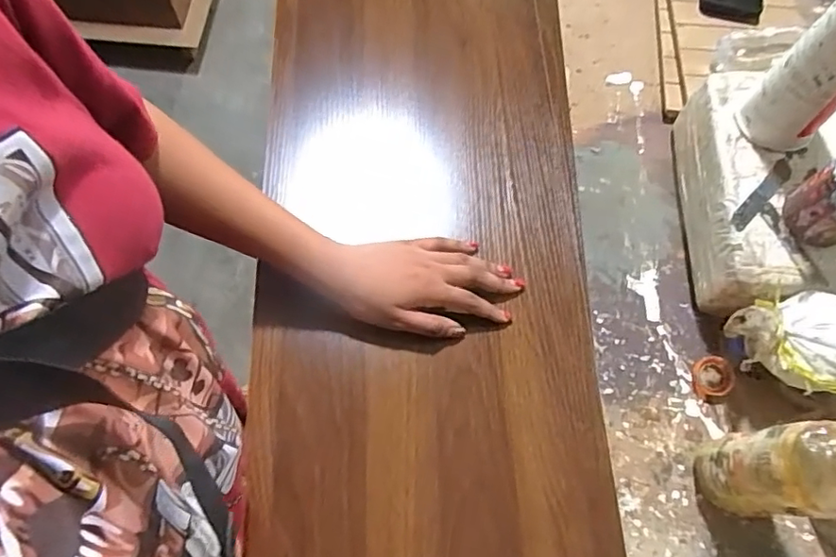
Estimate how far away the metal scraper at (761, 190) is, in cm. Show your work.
Edge pixels: (790, 161), (733, 228)
Actual size ≈ 9.0 cm
Apparent size = √((790 - 733)² + (228 - 161)²) = 88 px
Focal length ≈ 550 px
Depth = focal length · actual size / apparent size = 550 · 9.0 / 88 = 56.2 cm
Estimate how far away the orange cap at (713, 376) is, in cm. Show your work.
Edge pixels: (712, 355), (712, 403)
Actual size ≈ 5.1 cm
Apparent size = 403 - 355 = 48 px
Depth = focal length · actual size / apparent size = 550 · 5.1 / 48 = 58.4 cm
